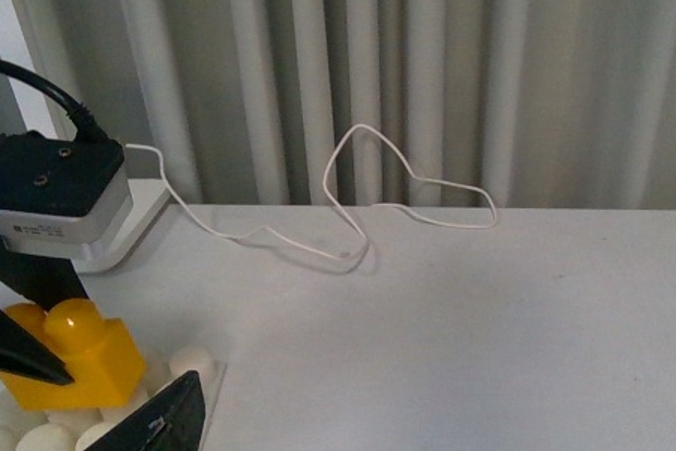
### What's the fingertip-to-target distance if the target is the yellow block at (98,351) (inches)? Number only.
9.2

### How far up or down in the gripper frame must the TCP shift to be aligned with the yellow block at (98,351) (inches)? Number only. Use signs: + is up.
-4.4

